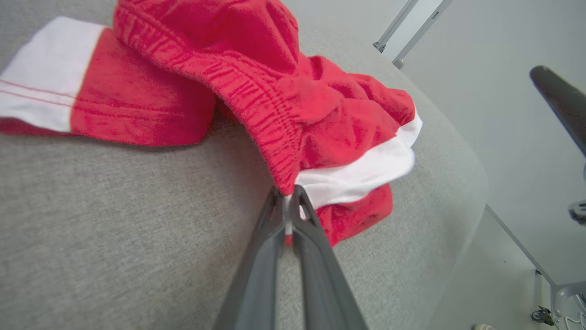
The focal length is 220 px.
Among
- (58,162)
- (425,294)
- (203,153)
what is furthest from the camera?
(425,294)

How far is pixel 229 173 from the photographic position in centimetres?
14.0

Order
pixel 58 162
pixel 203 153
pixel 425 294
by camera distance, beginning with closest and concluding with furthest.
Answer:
1. pixel 58 162
2. pixel 203 153
3. pixel 425 294

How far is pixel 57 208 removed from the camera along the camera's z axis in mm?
90

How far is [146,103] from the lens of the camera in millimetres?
109

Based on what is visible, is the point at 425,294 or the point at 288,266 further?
the point at 425,294

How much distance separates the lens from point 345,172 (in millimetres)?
137

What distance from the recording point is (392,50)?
98.8 centimetres

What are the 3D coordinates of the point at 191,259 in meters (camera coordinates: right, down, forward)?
(-0.049, 0.040, 0.109)

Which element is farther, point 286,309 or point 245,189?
point 245,189

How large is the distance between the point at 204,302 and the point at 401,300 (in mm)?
132

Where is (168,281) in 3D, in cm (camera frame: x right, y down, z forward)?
(-5.7, 4.8, 10.0)

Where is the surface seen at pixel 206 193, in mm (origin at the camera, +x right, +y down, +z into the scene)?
(-49, 10, 127)

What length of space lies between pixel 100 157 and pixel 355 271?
0.159 m

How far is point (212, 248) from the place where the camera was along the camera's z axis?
0.116 metres

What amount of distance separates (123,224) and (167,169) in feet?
0.114

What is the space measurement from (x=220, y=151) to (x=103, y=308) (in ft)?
0.308

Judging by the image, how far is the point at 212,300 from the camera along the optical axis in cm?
10.6

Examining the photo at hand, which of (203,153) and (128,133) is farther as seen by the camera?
(203,153)

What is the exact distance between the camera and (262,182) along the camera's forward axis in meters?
0.148

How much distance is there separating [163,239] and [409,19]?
1160mm

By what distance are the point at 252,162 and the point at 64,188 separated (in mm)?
94

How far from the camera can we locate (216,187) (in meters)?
0.131
